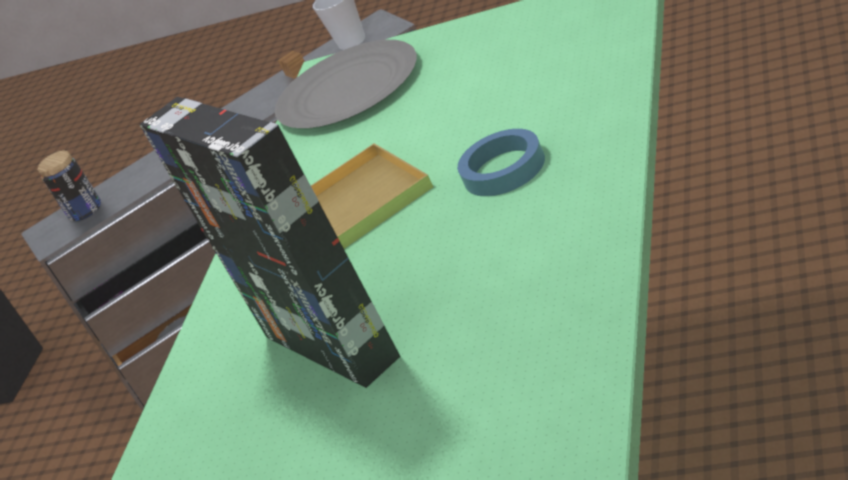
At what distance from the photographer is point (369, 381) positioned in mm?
1383

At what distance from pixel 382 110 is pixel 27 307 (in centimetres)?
212.9

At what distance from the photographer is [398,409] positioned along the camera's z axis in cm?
133.6

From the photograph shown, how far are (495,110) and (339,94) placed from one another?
0.997 feet

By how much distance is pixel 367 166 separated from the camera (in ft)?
5.748

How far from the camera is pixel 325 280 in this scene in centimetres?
131.9

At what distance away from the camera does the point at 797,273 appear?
2586 millimetres

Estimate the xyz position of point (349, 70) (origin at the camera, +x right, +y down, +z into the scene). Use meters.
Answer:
(-0.111, -0.253, 2.007)

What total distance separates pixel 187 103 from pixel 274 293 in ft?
0.707

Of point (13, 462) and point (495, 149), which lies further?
point (13, 462)

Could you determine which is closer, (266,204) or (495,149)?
(266,204)

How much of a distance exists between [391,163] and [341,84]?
289mm

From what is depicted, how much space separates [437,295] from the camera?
146.6 cm

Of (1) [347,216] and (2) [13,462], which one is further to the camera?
(2) [13,462]

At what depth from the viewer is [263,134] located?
124.0 cm

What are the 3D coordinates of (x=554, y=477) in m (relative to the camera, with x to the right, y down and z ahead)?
(0.115, 0.208, 1.179)

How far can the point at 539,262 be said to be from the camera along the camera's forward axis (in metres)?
1.442
